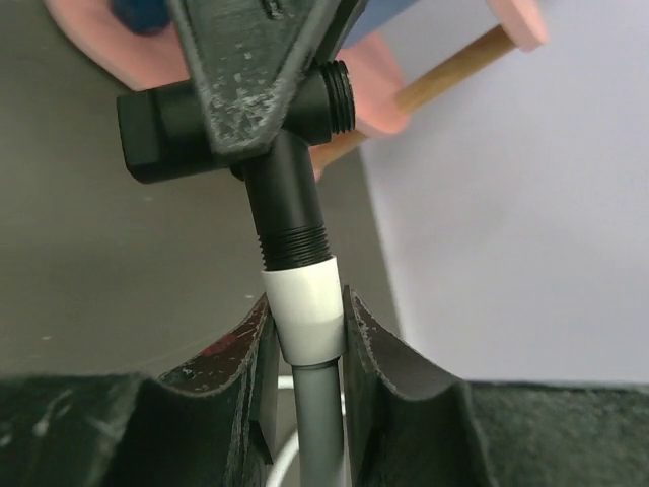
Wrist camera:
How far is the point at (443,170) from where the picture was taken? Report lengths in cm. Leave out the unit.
68.7

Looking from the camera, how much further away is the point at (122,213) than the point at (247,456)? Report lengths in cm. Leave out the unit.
32.6

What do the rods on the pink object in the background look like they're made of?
Light-coloured wood

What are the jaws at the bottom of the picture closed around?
A grey tube with a white collar

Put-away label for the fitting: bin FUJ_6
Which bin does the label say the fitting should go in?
The label says it should go in bin FUJ_6.

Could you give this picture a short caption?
Dark gripper jaws hold a tube topped with a black T-shaped fitting.

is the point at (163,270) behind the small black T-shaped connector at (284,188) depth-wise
yes

